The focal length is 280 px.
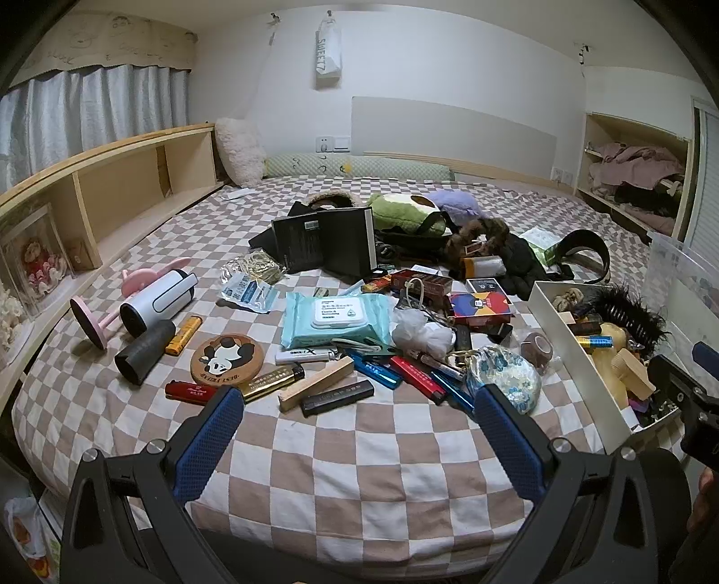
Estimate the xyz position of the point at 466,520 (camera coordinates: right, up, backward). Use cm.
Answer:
(9.4, -18.2, -17.1)

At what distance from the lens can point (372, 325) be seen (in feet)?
1.130

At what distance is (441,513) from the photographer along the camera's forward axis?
0.179 metres

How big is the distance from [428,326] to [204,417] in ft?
0.914

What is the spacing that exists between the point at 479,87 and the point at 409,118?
1.396 ft

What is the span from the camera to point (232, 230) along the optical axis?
65.4 cm

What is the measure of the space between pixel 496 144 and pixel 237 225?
4.282 feet

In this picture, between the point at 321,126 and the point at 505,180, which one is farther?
the point at 505,180

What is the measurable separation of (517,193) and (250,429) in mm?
1353

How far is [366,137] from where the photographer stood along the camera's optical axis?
115.1cm

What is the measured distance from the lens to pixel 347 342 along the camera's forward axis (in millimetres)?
328

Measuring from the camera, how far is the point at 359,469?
0.701 ft

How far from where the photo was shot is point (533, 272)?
0.485 meters

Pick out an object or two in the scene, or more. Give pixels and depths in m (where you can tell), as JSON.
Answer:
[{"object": "wooden block", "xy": [316, 383], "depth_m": 0.282}, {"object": "panda coaster", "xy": [227, 360], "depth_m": 0.307}, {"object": "checkered bed", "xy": [360, 454], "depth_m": 0.227}, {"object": "wooden shelf", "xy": [113, 198]}, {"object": "black bar", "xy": [337, 398], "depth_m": 0.273}]

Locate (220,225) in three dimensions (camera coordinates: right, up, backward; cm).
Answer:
(-37.6, 23.1, -67.5)

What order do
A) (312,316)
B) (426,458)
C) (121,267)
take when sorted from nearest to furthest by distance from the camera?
1. (426,458)
2. (312,316)
3. (121,267)

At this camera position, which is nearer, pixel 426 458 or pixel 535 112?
pixel 426 458

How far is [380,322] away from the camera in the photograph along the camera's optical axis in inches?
14.22
